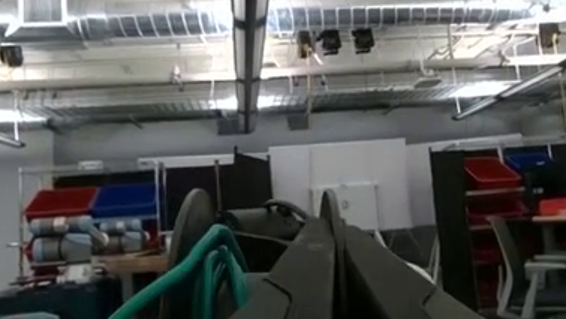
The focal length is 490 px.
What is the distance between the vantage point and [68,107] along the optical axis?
16.896 ft

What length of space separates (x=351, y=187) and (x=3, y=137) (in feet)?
12.593

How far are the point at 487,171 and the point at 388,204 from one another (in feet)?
3.220

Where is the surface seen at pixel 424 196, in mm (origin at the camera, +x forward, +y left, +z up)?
(4817, -1417, -376)

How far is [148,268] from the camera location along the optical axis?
2262mm

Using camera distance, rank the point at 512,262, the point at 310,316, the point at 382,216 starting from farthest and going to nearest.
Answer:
the point at 382,216, the point at 512,262, the point at 310,316

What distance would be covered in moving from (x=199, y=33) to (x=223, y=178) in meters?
1.222

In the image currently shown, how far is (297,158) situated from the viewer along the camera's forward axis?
4.761m

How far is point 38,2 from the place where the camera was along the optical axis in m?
3.496

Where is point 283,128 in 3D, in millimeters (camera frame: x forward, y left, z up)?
(5416, -11, 349)

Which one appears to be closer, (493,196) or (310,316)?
(310,316)

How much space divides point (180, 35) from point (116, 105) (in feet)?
5.703

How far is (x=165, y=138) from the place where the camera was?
5523mm

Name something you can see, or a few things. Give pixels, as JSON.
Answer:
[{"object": "teal cord", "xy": [201, 280]}]

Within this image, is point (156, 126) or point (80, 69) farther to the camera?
point (156, 126)

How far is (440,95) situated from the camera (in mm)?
5159

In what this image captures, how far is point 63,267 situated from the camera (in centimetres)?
230.7

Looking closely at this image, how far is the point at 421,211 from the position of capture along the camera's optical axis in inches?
188.02
